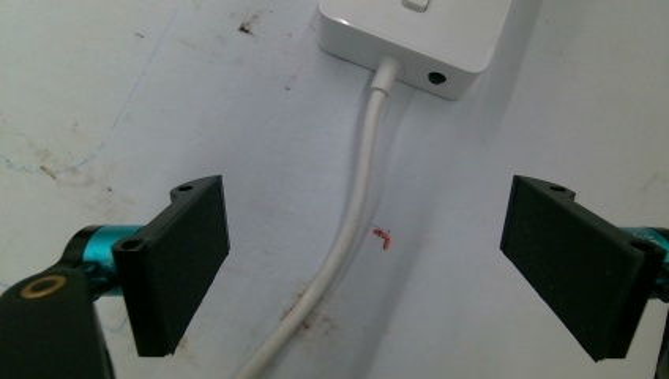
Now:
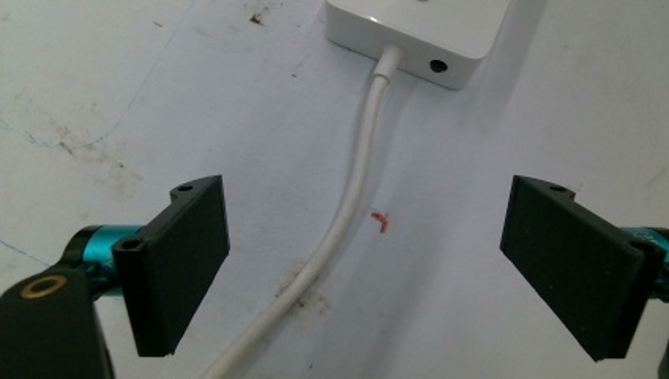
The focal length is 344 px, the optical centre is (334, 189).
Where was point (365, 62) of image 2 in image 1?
[361, 73]
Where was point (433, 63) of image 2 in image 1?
[431, 75]
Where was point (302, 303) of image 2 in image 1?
[307, 325]
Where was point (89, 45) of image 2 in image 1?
[65, 59]
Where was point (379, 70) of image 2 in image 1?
[377, 83]
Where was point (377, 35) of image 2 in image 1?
[374, 47]
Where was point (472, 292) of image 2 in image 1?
[476, 306]
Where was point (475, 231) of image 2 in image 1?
[477, 244]
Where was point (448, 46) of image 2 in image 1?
[447, 59]
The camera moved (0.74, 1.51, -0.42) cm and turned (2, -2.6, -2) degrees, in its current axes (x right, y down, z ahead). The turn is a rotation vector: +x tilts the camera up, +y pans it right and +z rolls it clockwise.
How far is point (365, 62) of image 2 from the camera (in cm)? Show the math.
Match in image 1: (361, 73)
Lens distortion: small
With the camera's turn undone = (361, 73) rotated by (-2, 2.6, 2) degrees = (380, 87)
Shift in y = 87 − 62 = 25 px
Pixels from centre = 87 − 189 = -102 px
Depth = (focal length × move down − pixels from centre × move ahead) ÷ shift = (344 × 1.51 − (-102) × (-0.42)) ÷ 25 = (519.44 − 42.84) ÷ 25 = 476.6 ÷ 25 = 19.1 cm
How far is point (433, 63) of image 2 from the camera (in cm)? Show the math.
Match in image 1: (431, 75)
Lens distortion: small
With the camera's turn undone = (431, 75) rotated by (-2, 2.6, 2) degrees = (451, 90)
Shift in y = 90 − 63 = 27 px
Pixels from centre = 90 − 189 = -99 px
Depth = (focal length × move down − pixels from centre × move ahead) ÷ shift = (344 × 1.51 − (-99) × (-0.42)) ÷ 27 = (519.44 − 41.58) ÷ 27 = 477.86 ÷ 27 = 17.7 cm
